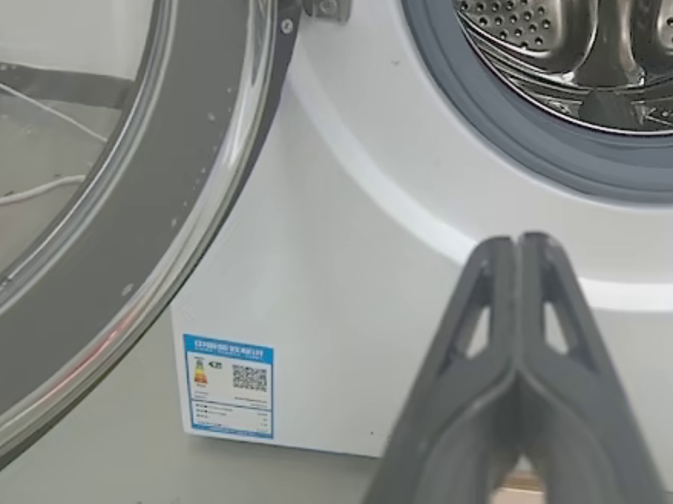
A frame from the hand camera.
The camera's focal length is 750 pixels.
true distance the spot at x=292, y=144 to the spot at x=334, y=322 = 15.0 centimetres
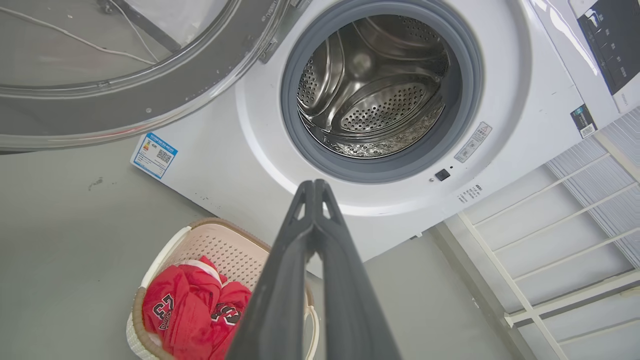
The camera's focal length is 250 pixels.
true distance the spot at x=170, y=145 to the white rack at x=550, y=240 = 223.4 centimetres
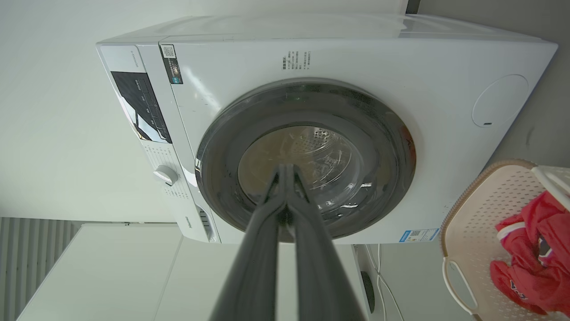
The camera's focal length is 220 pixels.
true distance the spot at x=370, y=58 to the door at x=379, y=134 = 13.9 centimetres
